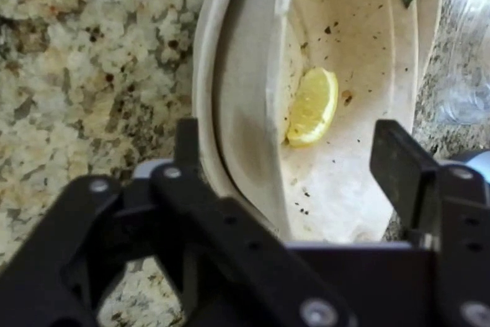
To grasp the lemon wedge, the gripper must open about one inch.
The length of the lemon wedge is about two inches.
The z-distance from the camera to the lemon wedge is twelve inches.
